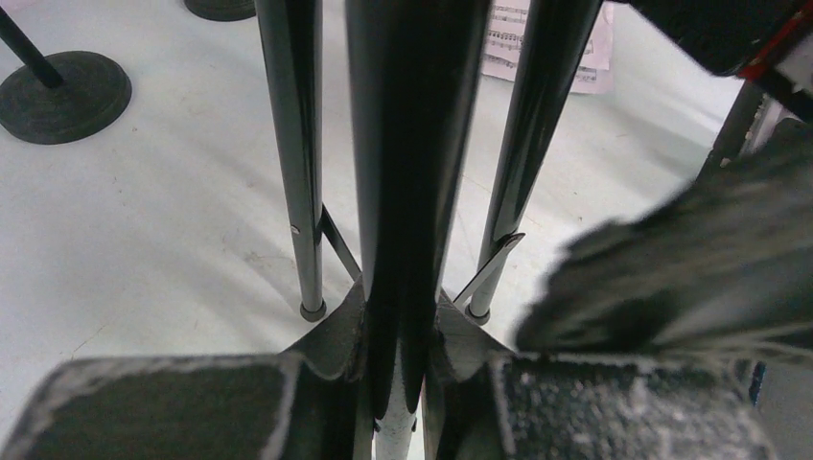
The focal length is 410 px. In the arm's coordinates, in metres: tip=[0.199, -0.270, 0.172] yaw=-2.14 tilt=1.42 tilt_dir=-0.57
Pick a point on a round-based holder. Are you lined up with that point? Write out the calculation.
Round-based holder: pixel (49, 117)
Going straight down, the gripper lands at: (395, 375)
Offset right in the image ≈ -0.316 m
Offset up in the image ≈ 0.216 m
Image right, in the arm's axes = (cos(yaw), sin(yaw)) = (cos(-2.14), sin(-2.14)) = (-0.539, -0.842)
Image up, in the arm's axes = (-sin(yaw), cos(yaw)) = (0.842, -0.539)
Move = offset right * image right + offset up * image up = -0.316 * (-0.539, -0.842) + 0.216 * (0.842, -0.539) = (0.352, 0.150) m
Target = tip + move = (0.199, -0.270) + (0.352, 0.150) = (0.551, -0.120) m
Length of the move = sqrt(0.352^2 + 0.150^2) = 0.383 m
Lined up (within 0.02 m)? 0.383 >= 0.02, so no
